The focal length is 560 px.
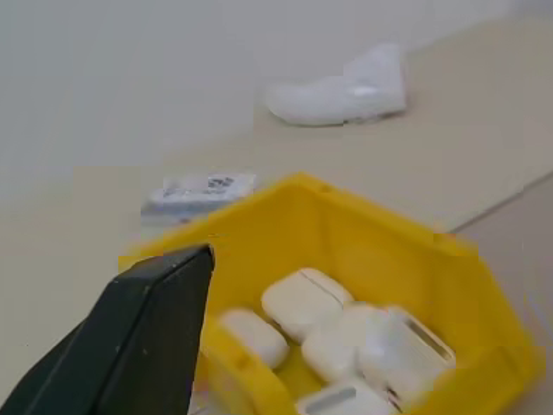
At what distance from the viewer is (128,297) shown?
76 millimetres

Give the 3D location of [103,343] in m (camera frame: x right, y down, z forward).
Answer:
(-0.021, 0.017, 0.069)

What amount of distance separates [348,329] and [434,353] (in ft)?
0.150

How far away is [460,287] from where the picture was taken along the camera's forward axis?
0.798 feet

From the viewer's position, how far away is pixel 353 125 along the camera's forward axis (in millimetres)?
615

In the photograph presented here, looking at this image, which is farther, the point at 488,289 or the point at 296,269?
the point at 296,269

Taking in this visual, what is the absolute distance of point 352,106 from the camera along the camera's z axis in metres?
0.609

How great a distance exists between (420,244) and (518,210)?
170mm

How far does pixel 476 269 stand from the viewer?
0.232m

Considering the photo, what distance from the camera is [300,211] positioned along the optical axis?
33.6cm

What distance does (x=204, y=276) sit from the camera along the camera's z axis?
9.9cm

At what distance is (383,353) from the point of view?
25.8cm

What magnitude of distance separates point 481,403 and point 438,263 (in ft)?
0.217

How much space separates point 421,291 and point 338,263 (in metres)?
0.069

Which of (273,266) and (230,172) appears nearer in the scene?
(273,266)

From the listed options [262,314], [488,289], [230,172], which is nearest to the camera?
[488,289]

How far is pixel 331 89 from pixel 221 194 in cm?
20.0

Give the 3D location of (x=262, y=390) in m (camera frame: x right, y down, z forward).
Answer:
(-0.005, 0.064, 0.193)

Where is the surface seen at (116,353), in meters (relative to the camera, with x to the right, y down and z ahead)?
(-0.019, 0.017, 0.067)

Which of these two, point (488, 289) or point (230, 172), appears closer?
point (488, 289)

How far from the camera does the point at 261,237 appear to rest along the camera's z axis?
0.335 metres

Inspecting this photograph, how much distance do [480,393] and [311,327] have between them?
0.349ft

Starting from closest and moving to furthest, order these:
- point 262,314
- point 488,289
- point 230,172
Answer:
point 488,289 < point 262,314 < point 230,172
